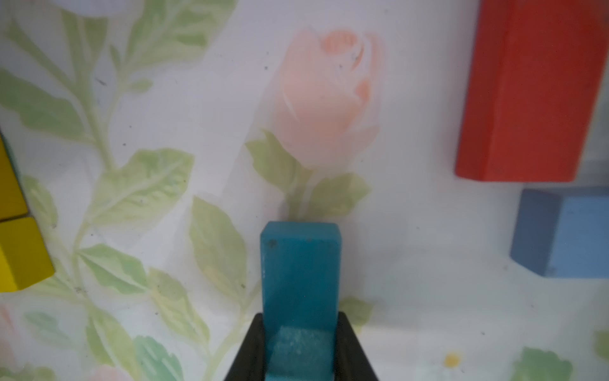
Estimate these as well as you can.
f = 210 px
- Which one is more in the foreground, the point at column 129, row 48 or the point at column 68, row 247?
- The point at column 129, row 48.
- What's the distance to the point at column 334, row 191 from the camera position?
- Approximately 8.8 centimeters.
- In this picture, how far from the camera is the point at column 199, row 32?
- Approximately 7.9 centimeters.
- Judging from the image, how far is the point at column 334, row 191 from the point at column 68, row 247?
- Approximately 13.2 centimeters.
